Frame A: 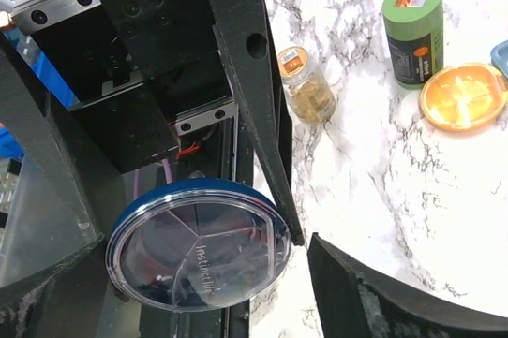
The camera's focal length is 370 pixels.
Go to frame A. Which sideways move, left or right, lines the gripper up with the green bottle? Right.
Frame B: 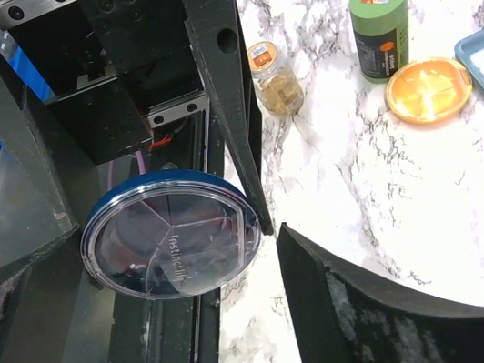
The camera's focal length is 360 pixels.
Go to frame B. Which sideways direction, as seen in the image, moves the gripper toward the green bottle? Right.
